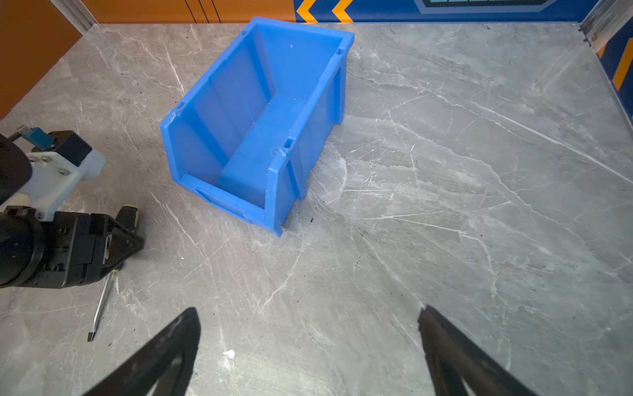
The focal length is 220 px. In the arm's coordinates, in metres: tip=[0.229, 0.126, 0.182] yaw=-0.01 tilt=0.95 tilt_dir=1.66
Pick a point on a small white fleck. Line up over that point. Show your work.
Small white fleck: pixel (228, 354)
Going straight down, the gripper lands at: (328, 314)
Gap right in the image ≈ -0.111 m
Gap up in the image ≈ -0.035 m
Image right, in the arm's axes = (cos(yaw), sin(yaw)) = (cos(-0.01), sin(-0.01)) = (1.000, -0.010)
Image up, in the arm's axes = (-sin(yaw), cos(yaw)) = (0.010, 1.000)
Move = gap right * image right + gap up * image up = -0.111 * (1.000, -0.010) + (-0.035) * (0.010, 1.000) = (-0.111, -0.034) m
Goal = tip + move = (0.229, 0.126) + (-0.111, -0.034) = (0.118, 0.092) m
Length of the move = sqrt((-0.111)^2 + (-0.034)^2) = 0.116 m
Already lined up (within 0.02 m)? 0.116 >= 0.02, so no
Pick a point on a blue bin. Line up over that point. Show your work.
Blue bin: pixel (223, 113)
Going straight down, the gripper lands at: (328, 314)
Gap right in the image ≈ -0.133 m
Gap up in the image ≈ 0.236 m
Image right, in the arm's axes = (cos(yaw), sin(yaw)) = (cos(-0.01), sin(-0.01)) = (1.000, -0.010)
Image up, in the arm's axes = (-sin(yaw), cos(yaw)) = (0.010, 1.000)
Move = gap right * image right + gap up * image up = -0.133 * (1.000, -0.010) + 0.236 * (0.010, 1.000) = (-0.131, 0.237) m
Goal = tip + move = (0.229, 0.126) + (-0.131, 0.237) = (0.098, 0.363) m
Length of the move = sqrt((-0.131)^2 + 0.237^2) = 0.271 m
Already lined up (within 0.02 m)? 0.271 >= 0.02, so no
